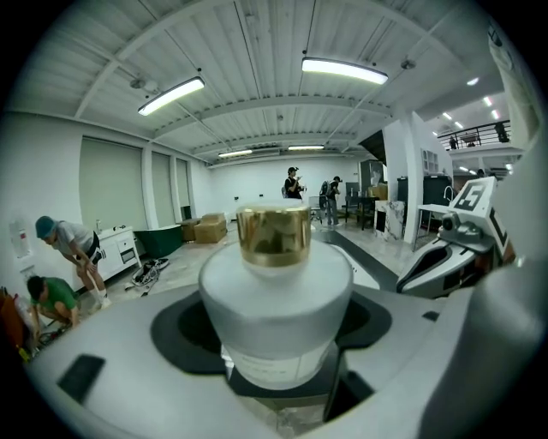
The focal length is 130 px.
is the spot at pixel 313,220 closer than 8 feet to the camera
Nope

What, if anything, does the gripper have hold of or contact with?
It appears to be holding a frosted container with a shiny gold neck between its jaws.

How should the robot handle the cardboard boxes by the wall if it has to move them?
Lift them one at a time with support from underneath, since their contents and weight are unknown.

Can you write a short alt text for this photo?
Fisheye view from a robot's gripper in a bright white workshop with several people in the background.

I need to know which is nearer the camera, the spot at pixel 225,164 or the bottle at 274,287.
bottle at 274,287

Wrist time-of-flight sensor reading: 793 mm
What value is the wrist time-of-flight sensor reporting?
793 mm

